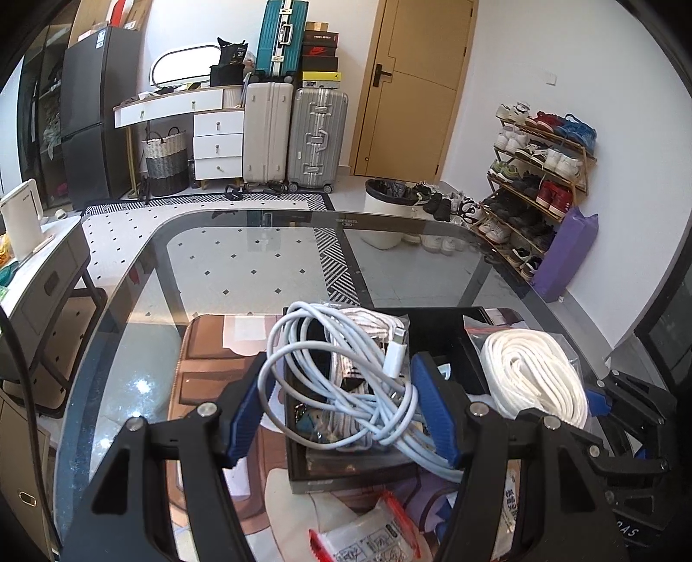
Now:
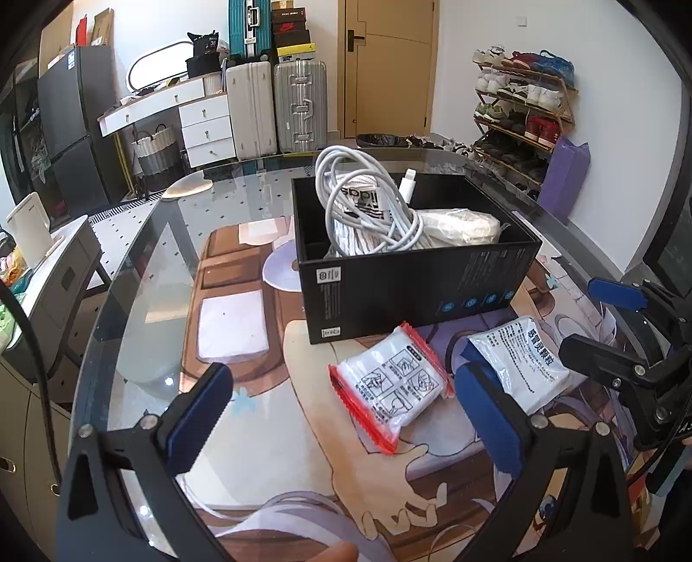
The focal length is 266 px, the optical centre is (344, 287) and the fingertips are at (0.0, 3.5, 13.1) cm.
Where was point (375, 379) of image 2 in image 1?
[351, 552]
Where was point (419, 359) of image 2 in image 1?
[395, 536]
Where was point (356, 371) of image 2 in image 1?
[335, 543]
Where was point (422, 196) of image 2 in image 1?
[420, 325]
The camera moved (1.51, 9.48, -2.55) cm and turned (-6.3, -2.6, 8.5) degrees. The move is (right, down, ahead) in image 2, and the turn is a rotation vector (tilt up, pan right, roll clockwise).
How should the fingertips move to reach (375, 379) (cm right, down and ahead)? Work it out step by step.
Same point in image 1: (351, 552)
Lens distortion: too large to triangulate
Depth by eye ≈ 14.1 cm
Right of the camera ≈ 1.7 cm
Down from the camera ≈ 5.1 cm
From the fingertips = (right, down, depth) - fingertips = (1.7, 5.1, 14.1) - (0.0, 3.5, 13.1) = (1.7, 1.6, 1.0) cm
Between the fingers? no
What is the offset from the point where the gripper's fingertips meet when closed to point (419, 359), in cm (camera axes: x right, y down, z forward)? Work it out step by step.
Same point in image 1: (395, 536)
Lens distortion: too large to triangulate
Depth by eye ≈ 14.9 cm
Right of the camera ≈ 4.4 cm
Down from the camera ≈ 4.3 cm
From the fingertips = (right, down, depth) - fingertips = (4.4, 4.3, 14.9) - (0.0, 3.5, 13.1) = (4.4, 0.8, 1.8) cm
Between the fingers? no
